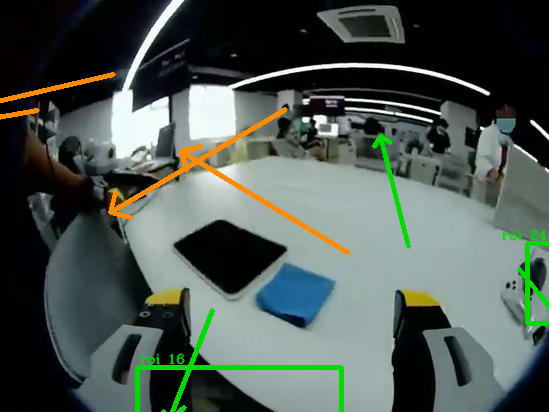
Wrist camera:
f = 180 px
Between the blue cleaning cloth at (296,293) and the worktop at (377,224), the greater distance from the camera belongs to the worktop.
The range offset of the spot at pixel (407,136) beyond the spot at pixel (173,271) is 458.5cm.
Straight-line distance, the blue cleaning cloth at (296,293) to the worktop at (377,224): 32.4cm.
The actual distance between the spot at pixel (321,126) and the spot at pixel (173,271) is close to 316.1cm.
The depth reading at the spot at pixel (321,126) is 289.6cm.
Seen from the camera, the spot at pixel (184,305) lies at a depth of 8.1cm.
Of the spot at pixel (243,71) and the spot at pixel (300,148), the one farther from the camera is the spot at pixel (243,71).
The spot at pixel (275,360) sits 16.4cm from the camera.
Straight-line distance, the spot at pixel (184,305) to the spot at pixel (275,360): 16.0cm.
